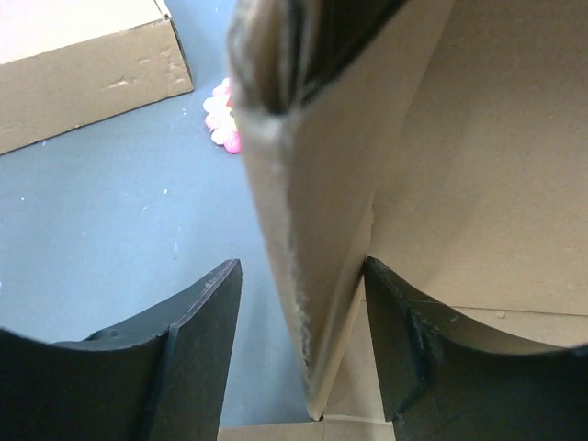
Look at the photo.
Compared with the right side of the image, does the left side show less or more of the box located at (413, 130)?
less
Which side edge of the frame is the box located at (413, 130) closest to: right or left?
right
